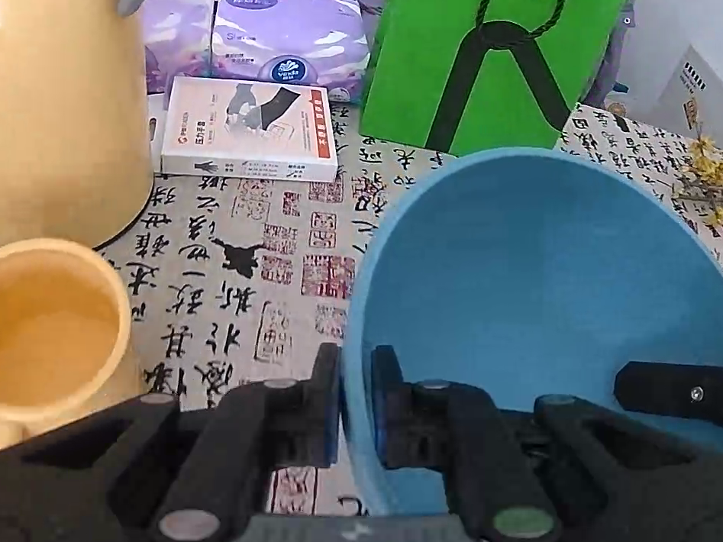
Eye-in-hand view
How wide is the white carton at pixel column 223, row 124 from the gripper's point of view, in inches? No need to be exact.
I'd put it at 5 inches.
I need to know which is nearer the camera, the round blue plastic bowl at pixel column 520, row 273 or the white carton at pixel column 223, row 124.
The round blue plastic bowl, I think.
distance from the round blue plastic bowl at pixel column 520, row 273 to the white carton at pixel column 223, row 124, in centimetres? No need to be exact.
My estimate is 29 centimetres.
